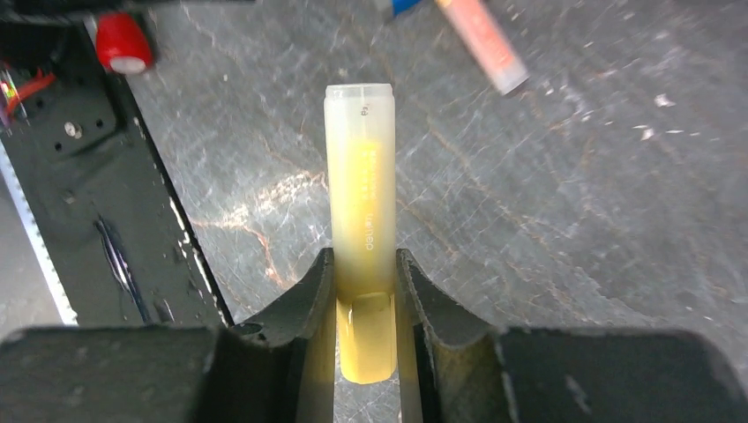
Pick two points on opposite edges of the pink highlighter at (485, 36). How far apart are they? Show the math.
Real size ≈ 2.4 cm
Opposite edges: (468, 49), (499, 27)
Apparent size = sqrt((499 - 468)^2 + (49 - 27)^2) = 38 px
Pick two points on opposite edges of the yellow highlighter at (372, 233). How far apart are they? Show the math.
Real size ≈ 2.1 cm
Opposite edges: (333, 234), (395, 233)
Apparent size = sqrt((395 - 333)^2 + (234 - 233)^2) = 62 px
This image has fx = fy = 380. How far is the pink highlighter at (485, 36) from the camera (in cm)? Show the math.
Distance = focal length * real size / apparent size = 380 * 2.4 / 38 = 24.0 cm
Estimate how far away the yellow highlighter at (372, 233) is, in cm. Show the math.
Distance = focal length * real size / apparent size = 380 * 2.1 / 62 = 12.9 cm
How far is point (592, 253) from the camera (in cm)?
26.5
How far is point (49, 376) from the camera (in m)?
0.032
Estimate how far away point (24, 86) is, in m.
0.308
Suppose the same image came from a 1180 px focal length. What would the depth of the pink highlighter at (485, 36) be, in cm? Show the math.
Distance = focal length * real size / apparent size = 1180 * 2.4 / 38 = 74.5 cm
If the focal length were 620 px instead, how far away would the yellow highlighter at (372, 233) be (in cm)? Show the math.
Distance = focal length * real size / apparent size = 620 * 2.1 / 62 = 21.0 cm
